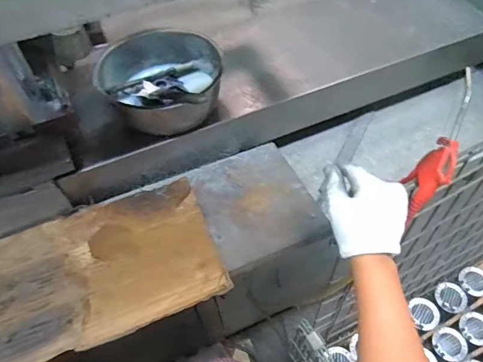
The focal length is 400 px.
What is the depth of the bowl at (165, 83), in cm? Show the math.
Edge pixels: (93, 83), (220, 83)
Physical size ≈ 20.0 cm
Size in pixels = 220 - 93 = 127 px
Distance = focal length × physical size / size in pixels = 400 × 20.0 / 127 = 63.0 cm
